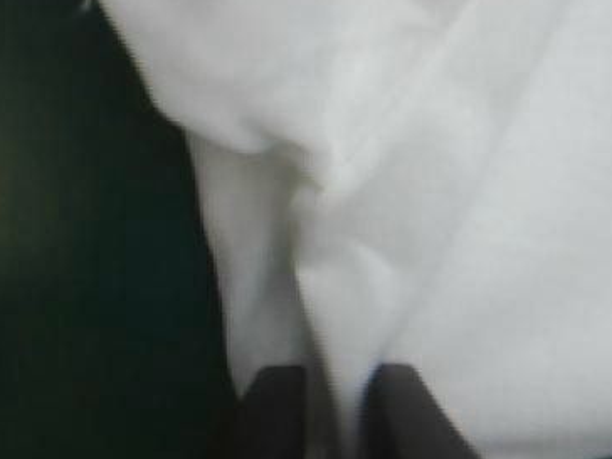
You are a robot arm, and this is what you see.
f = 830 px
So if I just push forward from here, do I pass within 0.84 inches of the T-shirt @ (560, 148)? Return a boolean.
False

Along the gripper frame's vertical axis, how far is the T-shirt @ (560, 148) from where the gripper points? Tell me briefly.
The gripper should go 1.5 inches up.

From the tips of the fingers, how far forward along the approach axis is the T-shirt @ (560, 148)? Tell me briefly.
About 0.3 inches.

